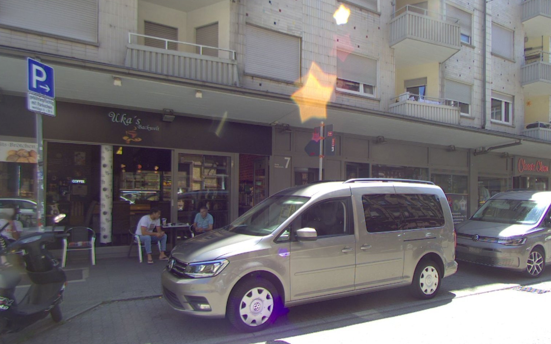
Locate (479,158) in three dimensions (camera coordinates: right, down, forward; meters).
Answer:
(8.63, -0.55, 14.55)

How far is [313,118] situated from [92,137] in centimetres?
547

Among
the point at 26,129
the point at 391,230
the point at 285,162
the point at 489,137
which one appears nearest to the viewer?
the point at 391,230

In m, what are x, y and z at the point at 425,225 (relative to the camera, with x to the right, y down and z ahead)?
(2.38, 0.82, 5.48)

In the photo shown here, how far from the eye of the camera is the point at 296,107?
9.07 m

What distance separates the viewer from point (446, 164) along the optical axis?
540 inches

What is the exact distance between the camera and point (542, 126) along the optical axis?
15067 millimetres

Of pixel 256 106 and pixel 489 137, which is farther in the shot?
pixel 489 137

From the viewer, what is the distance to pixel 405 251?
206 inches

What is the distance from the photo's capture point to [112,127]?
8.52 m

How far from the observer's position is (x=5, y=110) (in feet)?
25.3

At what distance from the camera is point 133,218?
8960 mm

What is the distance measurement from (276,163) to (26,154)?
5.83 m

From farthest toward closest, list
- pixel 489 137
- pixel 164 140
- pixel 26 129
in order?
1. pixel 489 137
2. pixel 164 140
3. pixel 26 129

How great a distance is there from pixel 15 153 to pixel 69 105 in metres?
3.62

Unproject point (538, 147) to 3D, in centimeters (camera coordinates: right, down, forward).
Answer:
(1137, -103, 1477)

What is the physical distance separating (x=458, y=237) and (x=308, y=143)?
5726 mm

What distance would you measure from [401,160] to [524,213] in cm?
435

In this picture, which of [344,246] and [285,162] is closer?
[344,246]

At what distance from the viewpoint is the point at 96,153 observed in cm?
1297

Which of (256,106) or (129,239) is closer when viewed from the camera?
(256,106)

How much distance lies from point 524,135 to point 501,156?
2862mm

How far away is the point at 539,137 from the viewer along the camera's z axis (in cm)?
1345
